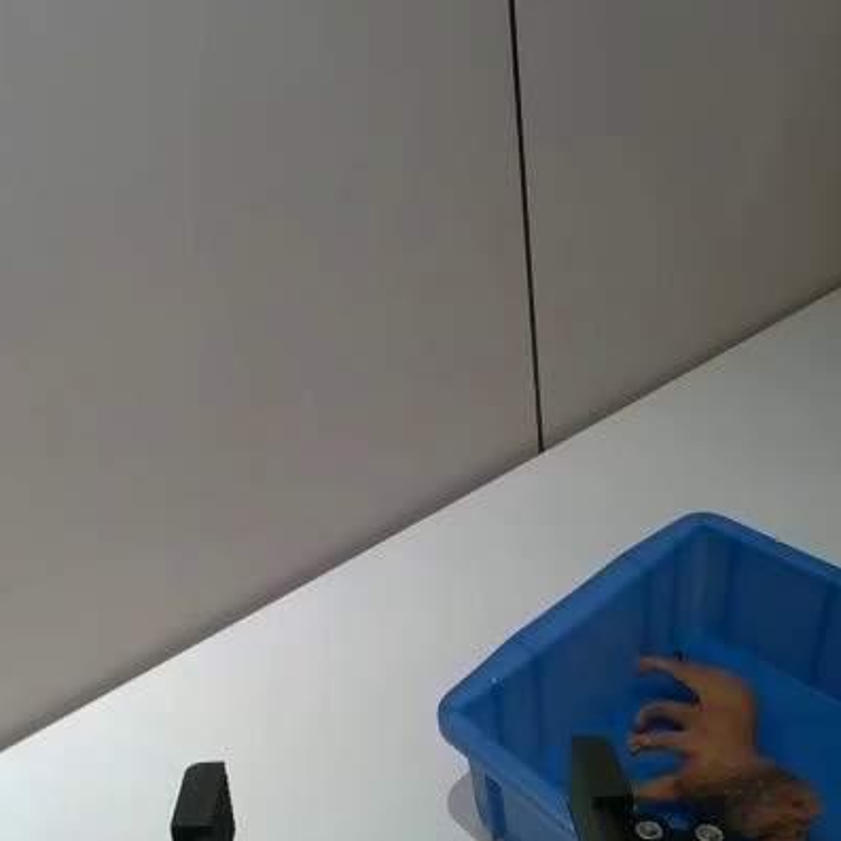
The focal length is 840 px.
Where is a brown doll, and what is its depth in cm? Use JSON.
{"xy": [723, 778], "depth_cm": 31.7}
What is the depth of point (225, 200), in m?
0.40
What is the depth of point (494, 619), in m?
0.46
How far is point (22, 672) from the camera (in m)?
0.43
